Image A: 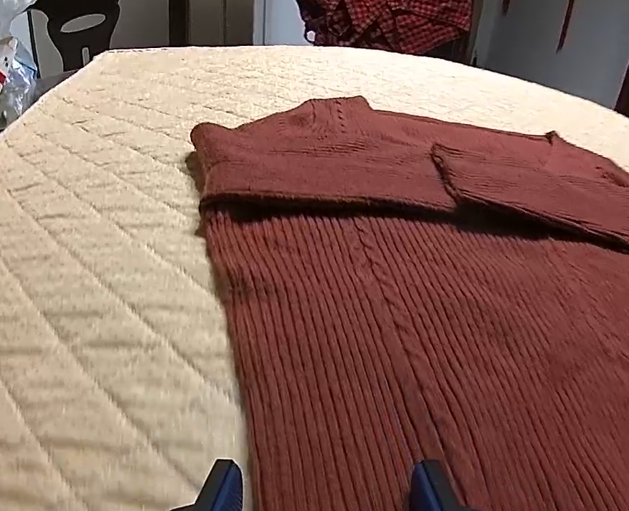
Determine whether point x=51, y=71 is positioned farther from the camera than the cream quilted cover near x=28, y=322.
yep
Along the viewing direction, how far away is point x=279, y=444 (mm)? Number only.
116
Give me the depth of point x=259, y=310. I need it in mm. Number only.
160
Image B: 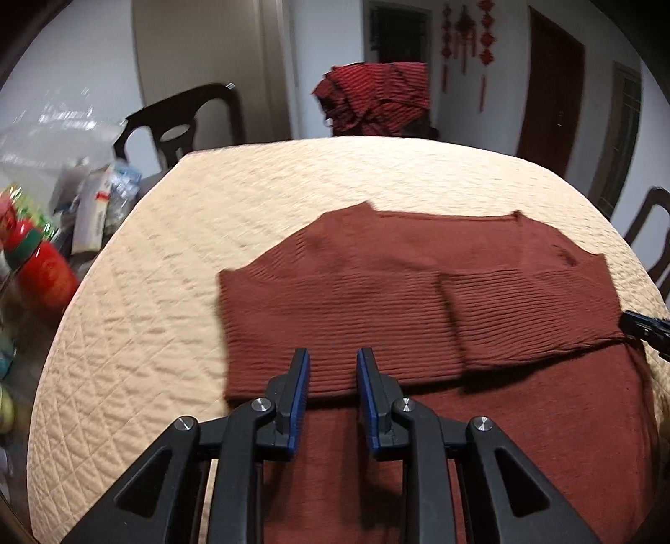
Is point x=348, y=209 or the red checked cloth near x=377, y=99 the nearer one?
point x=348, y=209
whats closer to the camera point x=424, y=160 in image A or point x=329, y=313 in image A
point x=329, y=313 in image A
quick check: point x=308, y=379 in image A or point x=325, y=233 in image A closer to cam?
point x=308, y=379 in image A
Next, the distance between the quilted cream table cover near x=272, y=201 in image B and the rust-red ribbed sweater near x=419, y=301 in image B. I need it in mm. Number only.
202
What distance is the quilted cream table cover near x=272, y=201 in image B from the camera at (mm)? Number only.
276
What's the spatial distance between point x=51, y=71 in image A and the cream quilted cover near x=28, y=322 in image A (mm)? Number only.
1187
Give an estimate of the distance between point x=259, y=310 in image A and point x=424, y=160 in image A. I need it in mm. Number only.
164
